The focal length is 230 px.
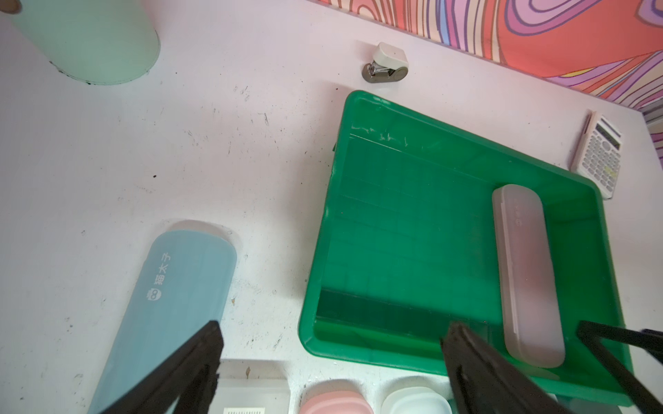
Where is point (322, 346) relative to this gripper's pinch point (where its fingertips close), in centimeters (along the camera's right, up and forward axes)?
(-0.8, -5.5, 8.7)

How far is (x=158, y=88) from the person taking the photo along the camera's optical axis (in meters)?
0.267

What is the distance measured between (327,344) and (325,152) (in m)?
0.202

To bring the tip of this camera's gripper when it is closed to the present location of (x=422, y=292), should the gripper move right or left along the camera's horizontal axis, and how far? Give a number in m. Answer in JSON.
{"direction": "right", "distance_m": 0.108}

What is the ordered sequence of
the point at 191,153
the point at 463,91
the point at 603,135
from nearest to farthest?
the point at 191,153, the point at 463,91, the point at 603,135

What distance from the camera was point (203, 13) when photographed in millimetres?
308

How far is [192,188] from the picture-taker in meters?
0.248

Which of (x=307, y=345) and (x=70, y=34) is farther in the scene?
(x=70, y=34)

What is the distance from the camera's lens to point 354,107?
261mm

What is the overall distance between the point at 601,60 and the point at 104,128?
820 mm

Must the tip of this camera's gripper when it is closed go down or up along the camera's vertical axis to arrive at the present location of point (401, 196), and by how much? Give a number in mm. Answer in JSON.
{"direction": "up", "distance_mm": 59}

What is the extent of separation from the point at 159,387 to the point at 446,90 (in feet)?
1.504

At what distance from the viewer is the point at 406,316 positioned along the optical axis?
267 millimetres

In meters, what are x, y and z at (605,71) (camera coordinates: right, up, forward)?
(0.561, 0.255, 0.475)

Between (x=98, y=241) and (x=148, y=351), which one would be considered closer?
(x=148, y=351)

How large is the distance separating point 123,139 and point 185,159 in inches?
2.47

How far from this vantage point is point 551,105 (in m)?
0.450

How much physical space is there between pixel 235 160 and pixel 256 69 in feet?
0.413

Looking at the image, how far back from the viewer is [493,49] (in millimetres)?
450

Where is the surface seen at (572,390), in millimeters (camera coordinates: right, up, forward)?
(237, -173, 228)

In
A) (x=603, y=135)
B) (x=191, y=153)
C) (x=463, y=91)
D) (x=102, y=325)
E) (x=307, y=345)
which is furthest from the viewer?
(x=603, y=135)

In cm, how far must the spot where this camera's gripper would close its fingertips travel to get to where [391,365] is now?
13.4

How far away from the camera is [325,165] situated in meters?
0.295

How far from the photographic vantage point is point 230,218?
0.250 metres

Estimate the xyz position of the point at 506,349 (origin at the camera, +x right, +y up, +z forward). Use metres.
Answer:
(0.215, -0.169, 0.285)

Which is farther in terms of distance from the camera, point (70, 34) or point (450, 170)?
point (450, 170)

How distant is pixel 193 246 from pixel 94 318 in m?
0.096
